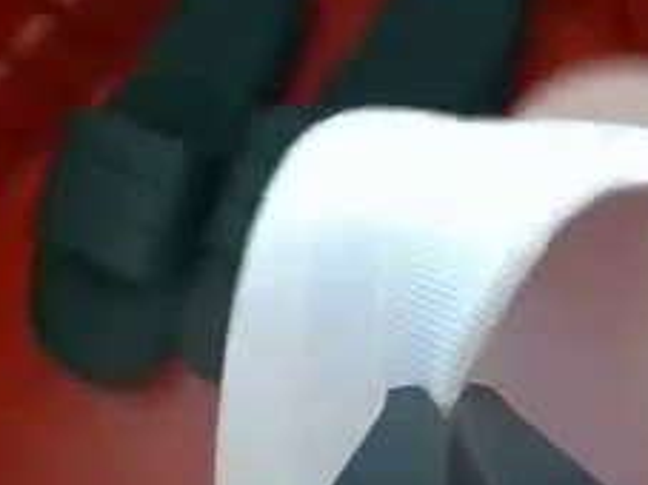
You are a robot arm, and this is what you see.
Prompt: Depth-wise, which is further back, the point at column 392, row 84 or the point at column 52, row 41?
Response: The point at column 52, row 41

Prompt: How far does the point at column 392, row 84 sit from the point at column 286, row 15? I need it in inches.
Response: 3.0 in

Prompt: Depth reading at the point at column 286, row 15? I need it in inches.
Response: 18.1 in

Prompt: How far off is the point at column 184, row 432 from whoever took this picture? I need it in inches.
Response: 17.1 in

Prompt: How much distance separates the camera from the point at column 87, row 181? I need it in inches.
Response: 16.9 in

Prompt: Depth estimate for the point at column 121, row 449, please. I need it in inches.
Response: 17.4 in

Prompt: Tell me the distance from the viewpoint to the point at column 112, row 252. I need it in inches.
Response: 16.6 in

